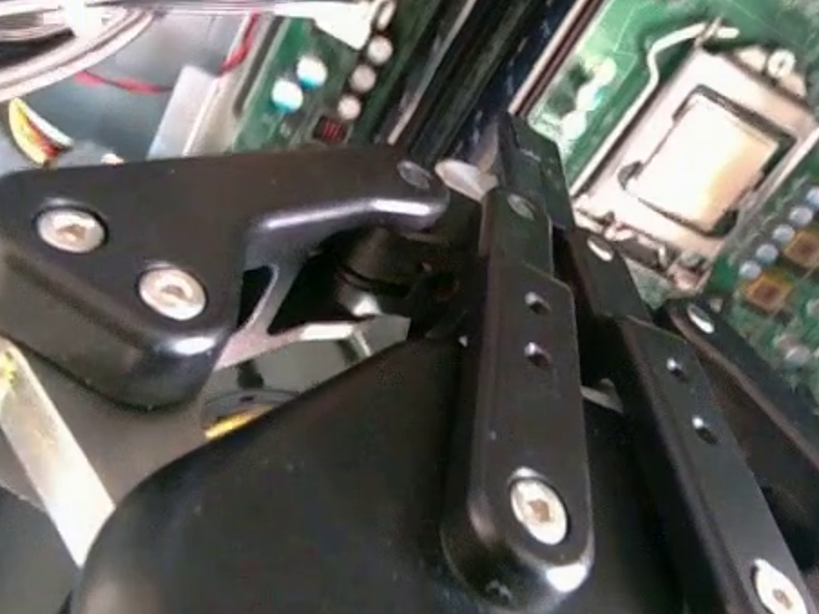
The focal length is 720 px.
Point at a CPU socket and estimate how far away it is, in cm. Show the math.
Pixel: (703, 149)
Edges: (627, 235), (766, 80)
Size in the image = √((766 − 627)² + (235 − 80)²) = 208 px
Real size ≈ 5.8 cm
Depth = focal length × real size ÷ size in the image = 720 × 5.8 ÷ 208 = 20.1 cm
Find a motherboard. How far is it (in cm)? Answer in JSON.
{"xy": [772, 40], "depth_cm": 19.1}
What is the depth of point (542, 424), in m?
0.075
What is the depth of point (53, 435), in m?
0.069
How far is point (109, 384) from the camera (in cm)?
7.1
